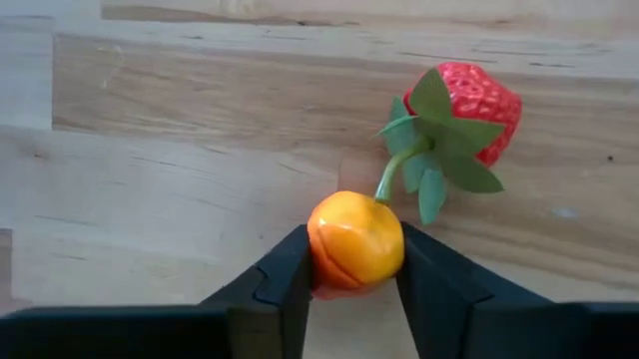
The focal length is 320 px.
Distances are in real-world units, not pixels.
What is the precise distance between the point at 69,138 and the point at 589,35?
186 millimetres

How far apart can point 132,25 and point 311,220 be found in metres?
0.101

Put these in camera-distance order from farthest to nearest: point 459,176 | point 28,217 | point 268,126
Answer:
point 28,217 > point 268,126 > point 459,176

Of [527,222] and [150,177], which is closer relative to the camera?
[527,222]

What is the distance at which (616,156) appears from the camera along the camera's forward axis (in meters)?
0.096

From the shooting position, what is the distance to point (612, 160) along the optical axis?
96mm

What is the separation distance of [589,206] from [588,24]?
5.4 centimetres

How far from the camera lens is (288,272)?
0.230ft

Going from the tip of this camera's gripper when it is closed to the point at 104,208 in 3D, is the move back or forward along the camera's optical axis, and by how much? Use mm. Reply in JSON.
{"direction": "forward", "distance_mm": 20}

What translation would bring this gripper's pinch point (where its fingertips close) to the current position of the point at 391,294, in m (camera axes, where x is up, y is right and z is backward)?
(-0.022, 0.012, -0.003)

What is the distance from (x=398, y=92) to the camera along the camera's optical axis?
105mm

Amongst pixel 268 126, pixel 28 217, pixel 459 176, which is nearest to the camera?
pixel 459 176

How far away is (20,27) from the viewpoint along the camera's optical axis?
0.128 m

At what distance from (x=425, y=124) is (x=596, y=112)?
0.054 m

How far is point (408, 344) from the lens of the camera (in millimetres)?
113

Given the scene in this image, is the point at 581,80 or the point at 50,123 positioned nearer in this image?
the point at 581,80

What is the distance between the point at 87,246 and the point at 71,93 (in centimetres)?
6.2

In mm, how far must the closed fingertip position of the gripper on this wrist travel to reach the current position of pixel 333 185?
18

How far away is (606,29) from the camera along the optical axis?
0.093m

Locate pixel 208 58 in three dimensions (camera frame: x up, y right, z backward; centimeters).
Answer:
(4.3, -4.2, -11.5)

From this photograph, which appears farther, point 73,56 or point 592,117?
point 73,56

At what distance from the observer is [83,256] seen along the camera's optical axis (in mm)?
133

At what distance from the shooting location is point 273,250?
0.082 meters

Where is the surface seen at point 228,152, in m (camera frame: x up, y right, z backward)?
(0.010, -0.035, -0.117)

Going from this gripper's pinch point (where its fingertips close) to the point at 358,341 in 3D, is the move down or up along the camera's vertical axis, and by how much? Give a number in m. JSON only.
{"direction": "down", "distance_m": 0.040}

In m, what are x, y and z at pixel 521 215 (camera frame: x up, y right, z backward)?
(-0.012, 0.063, -0.102)
